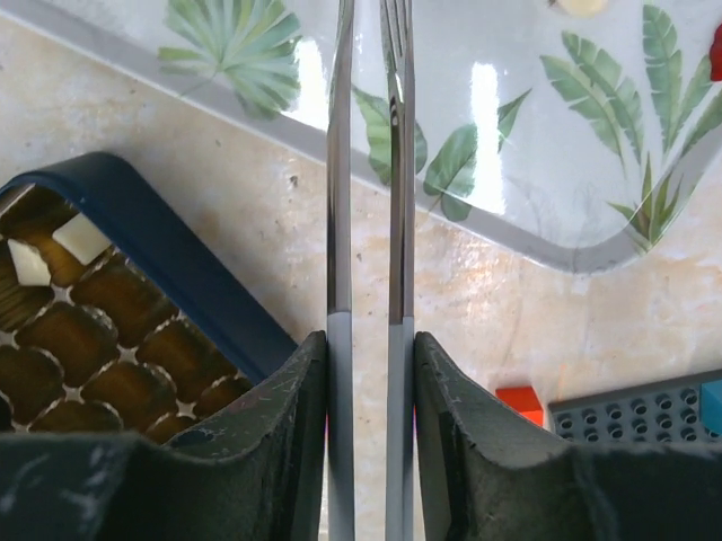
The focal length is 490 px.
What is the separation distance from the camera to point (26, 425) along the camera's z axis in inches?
10.98

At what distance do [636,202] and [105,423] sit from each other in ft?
1.084

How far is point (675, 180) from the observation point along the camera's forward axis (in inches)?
9.90

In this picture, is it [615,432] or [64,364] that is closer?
[64,364]

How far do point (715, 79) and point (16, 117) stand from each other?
361 millimetres

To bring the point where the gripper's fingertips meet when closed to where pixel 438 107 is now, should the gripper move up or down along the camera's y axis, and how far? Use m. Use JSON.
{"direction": "up", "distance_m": 0.104}

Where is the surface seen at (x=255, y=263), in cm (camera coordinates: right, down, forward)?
(-6.2, -0.4, 29.1)

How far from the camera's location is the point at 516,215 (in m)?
0.268

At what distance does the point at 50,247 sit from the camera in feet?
0.824

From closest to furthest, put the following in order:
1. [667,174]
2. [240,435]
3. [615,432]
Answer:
[240,435] → [667,174] → [615,432]

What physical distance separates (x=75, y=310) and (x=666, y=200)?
32.5cm

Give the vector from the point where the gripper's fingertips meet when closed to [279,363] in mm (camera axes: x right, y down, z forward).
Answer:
(-50, 31, 129)

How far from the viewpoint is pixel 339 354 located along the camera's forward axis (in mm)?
124

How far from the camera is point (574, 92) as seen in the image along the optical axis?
0.790 ft

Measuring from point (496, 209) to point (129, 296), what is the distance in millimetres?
205

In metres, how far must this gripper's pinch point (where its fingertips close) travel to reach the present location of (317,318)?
0.157

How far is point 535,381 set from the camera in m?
0.315

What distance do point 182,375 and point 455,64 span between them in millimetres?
219

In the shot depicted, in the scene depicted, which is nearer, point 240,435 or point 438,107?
point 240,435

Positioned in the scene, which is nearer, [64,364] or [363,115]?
[363,115]

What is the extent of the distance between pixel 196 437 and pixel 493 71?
225 millimetres

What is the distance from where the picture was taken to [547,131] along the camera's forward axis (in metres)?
0.249

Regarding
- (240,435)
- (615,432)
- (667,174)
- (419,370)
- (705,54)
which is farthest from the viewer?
(615,432)

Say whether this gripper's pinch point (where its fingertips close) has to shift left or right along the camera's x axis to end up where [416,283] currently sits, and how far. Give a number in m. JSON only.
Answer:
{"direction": "right", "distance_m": 0.029}

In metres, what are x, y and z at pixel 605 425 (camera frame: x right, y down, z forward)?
(0.163, 0.103, 0.314)

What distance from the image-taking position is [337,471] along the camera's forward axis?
116 millimetres

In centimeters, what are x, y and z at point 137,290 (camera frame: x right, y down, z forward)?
(-12.2, 1.1, 27.2)
